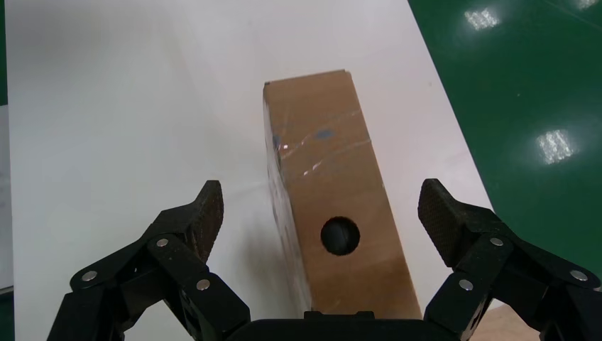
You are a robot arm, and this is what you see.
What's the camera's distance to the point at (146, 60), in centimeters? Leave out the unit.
41.2
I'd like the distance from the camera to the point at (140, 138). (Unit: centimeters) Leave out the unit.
38.7
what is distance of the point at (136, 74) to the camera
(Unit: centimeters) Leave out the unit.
40.7
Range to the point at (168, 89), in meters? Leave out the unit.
0.403
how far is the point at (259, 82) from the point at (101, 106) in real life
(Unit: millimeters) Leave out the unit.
206
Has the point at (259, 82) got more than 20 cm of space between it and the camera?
Yep.
